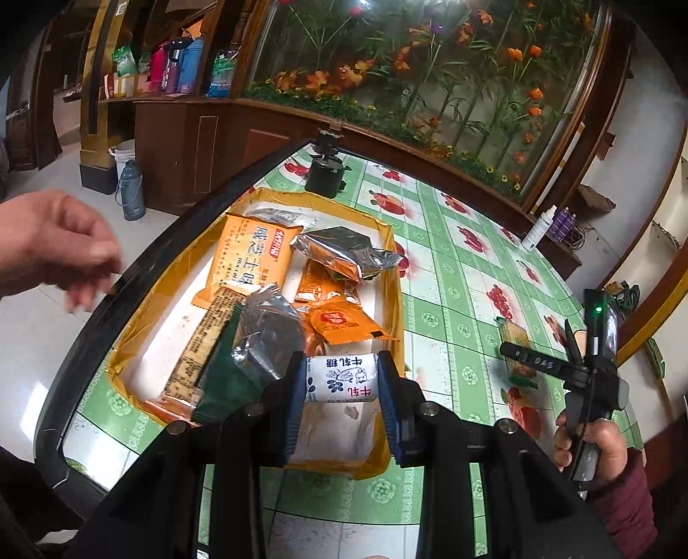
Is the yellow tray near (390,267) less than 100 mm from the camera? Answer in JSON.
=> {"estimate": false}
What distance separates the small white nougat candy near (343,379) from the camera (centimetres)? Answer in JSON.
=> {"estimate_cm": 11.2}
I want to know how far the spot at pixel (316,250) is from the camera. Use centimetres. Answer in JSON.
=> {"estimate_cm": 23.3}
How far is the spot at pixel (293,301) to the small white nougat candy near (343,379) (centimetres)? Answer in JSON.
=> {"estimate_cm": 14.9}
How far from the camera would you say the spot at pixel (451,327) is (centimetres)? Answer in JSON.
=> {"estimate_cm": 30.5}
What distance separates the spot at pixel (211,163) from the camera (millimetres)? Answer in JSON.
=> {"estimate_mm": 1275}
